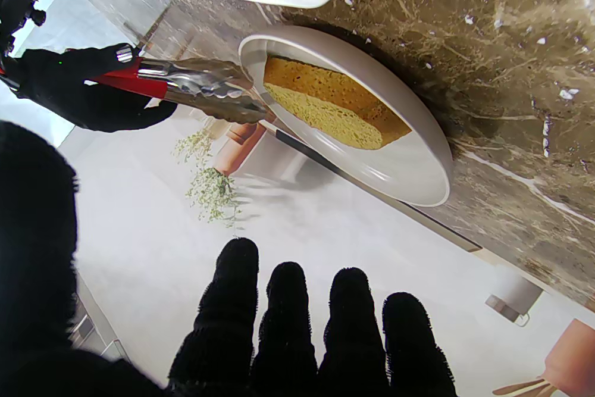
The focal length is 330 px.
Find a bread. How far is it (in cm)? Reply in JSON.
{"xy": [322, 96], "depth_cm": 28.4}
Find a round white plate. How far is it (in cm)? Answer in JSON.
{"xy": [404, 169], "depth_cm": 33.7}
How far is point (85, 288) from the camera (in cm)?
89.5
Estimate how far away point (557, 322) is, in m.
0.494
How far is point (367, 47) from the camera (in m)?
0.238
